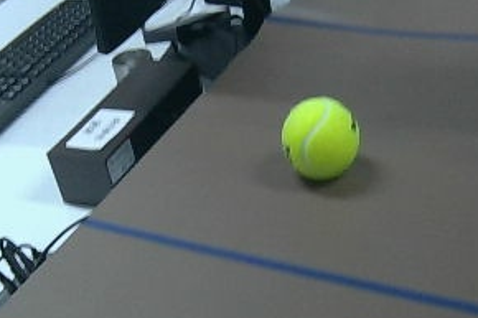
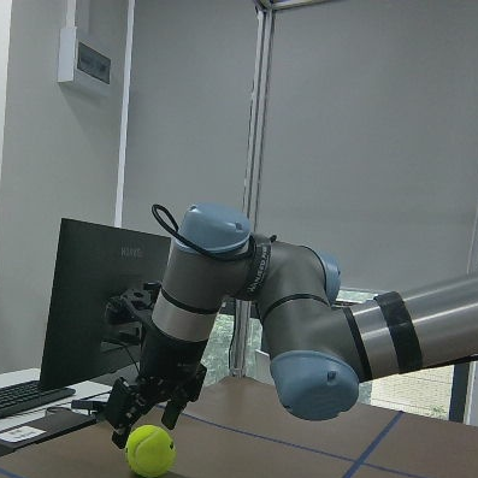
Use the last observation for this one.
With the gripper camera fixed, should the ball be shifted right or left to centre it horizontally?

right

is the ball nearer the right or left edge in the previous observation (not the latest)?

right

